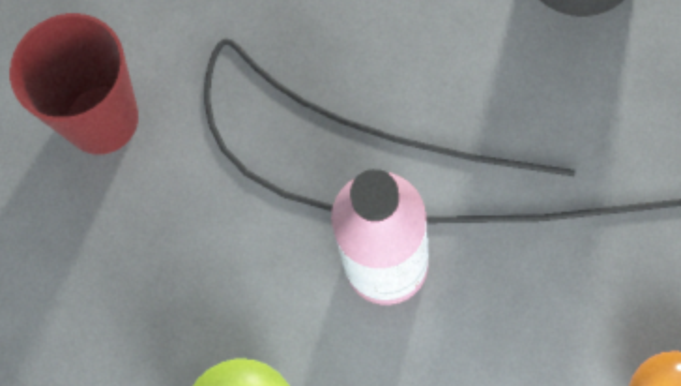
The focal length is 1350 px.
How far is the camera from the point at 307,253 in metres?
0.99

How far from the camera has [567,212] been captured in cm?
98.4

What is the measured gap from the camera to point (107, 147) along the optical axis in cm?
101.4

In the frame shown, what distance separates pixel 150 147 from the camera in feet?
3.38

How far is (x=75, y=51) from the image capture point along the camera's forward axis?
995 millimetres

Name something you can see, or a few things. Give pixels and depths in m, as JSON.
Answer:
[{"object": "bottle", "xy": [382, 237], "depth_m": 0.853}]
